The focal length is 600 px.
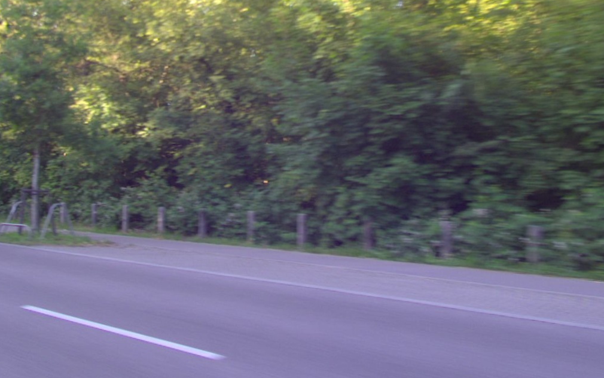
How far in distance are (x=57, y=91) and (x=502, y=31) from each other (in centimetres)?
1010

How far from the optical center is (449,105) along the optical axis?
1241cm

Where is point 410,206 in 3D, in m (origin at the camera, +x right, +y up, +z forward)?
(2.22, -0.35, 12.76)

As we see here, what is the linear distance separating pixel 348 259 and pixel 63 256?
551 centimetres

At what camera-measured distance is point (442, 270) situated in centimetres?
1063

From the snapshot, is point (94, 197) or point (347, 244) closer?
point (347, 244)

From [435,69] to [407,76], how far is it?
4.08 feet

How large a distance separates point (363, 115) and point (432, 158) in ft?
5.77

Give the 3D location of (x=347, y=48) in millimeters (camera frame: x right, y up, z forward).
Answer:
(1050, 3249, 14258)

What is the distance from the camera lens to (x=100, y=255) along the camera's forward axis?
11525 mm

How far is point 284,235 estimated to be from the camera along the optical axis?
13.6 metres

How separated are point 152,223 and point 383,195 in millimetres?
7894

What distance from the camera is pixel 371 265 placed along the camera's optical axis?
35.3ft

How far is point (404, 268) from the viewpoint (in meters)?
10.6

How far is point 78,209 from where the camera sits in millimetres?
19421

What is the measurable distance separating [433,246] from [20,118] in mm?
9874

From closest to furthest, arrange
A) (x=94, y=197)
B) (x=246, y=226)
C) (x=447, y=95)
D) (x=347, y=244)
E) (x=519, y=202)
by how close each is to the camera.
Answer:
(x=447, y=95) → (x=519, y=202) → (x=347, y=244) → (x=246, y=226) → (x=94, y=197)

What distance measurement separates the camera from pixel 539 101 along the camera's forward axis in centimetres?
1267

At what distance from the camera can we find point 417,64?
1367 cm

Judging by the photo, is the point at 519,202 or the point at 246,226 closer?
the point at 519,202

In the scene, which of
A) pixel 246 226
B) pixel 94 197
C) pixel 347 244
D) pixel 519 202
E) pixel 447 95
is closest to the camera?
pixel 447 95

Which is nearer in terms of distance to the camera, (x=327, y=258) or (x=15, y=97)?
(x=327, y=258)

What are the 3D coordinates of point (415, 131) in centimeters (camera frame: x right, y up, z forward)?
(227, 114, 1239)
